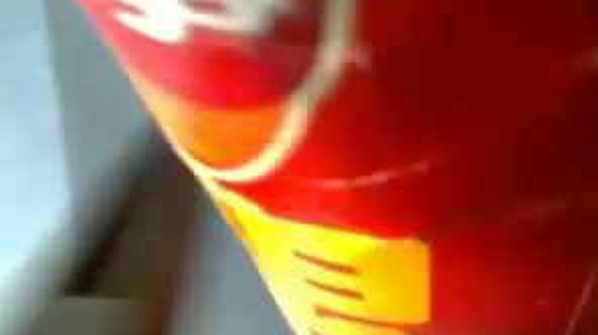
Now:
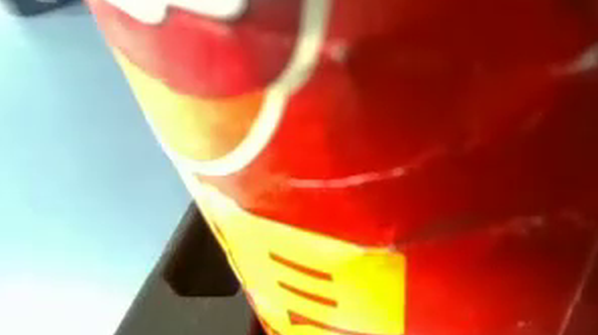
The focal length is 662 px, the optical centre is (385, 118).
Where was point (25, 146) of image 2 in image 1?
out of view
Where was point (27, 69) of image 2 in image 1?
out of view
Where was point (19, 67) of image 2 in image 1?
out of view
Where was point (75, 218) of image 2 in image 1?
out of view
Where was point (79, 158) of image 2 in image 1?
out of view
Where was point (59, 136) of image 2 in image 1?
out of view
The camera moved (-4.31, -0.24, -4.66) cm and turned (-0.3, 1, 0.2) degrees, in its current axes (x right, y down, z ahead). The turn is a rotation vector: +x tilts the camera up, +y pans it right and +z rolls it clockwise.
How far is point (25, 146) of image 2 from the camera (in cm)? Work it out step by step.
Same point in image 1: out of view, so can't triangulate
Depth ≈ 28.6 cm
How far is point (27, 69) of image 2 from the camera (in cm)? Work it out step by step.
Same point in image 1: out of view, so can't triangulate
Depth ≈ 31.1 cm
